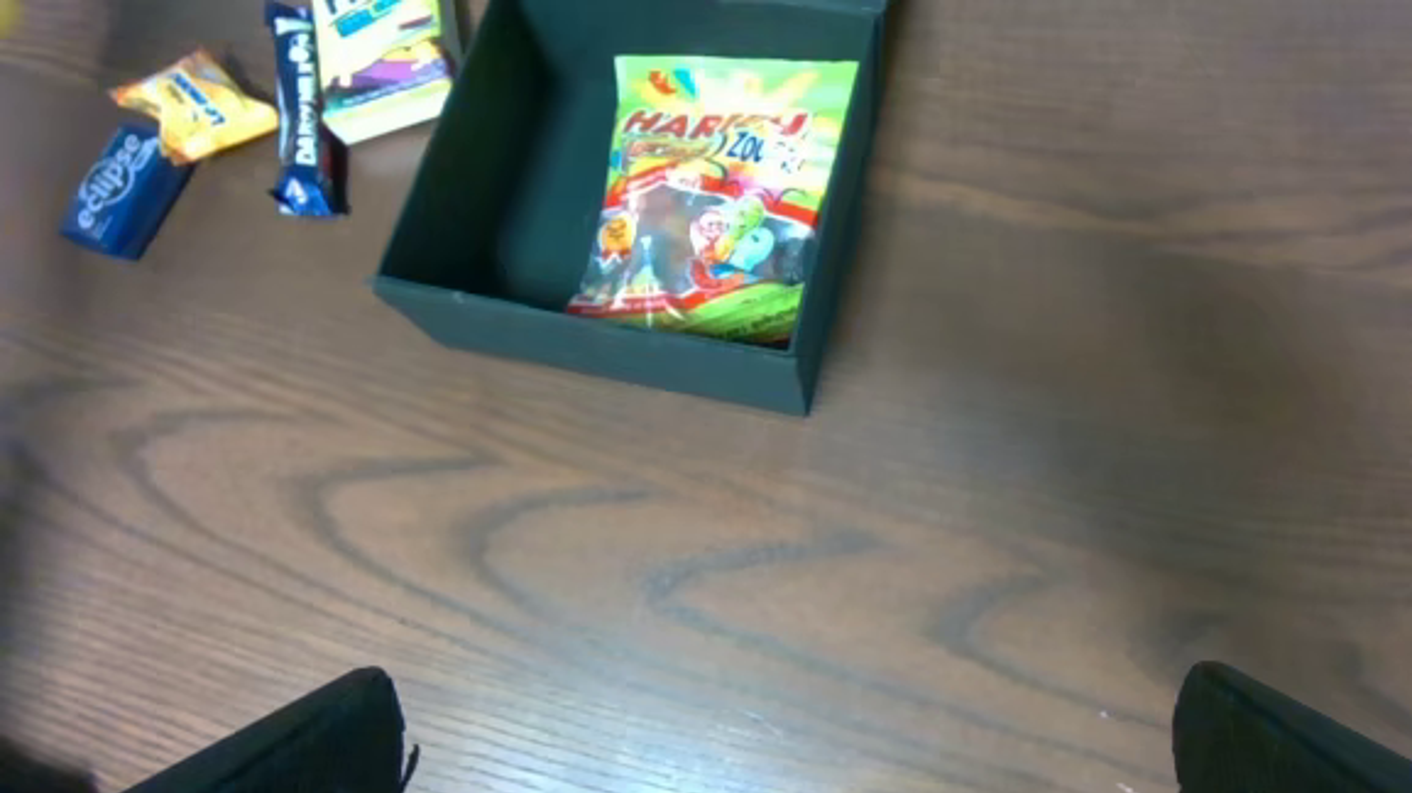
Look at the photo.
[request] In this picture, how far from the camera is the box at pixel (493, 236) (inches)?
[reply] approx. 17.3 in
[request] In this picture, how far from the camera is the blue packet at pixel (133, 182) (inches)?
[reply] approx. 17.7 in
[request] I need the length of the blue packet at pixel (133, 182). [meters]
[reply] approx. 0.070 m
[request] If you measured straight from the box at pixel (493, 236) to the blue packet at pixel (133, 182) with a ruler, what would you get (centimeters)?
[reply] approx. 21.3 cm
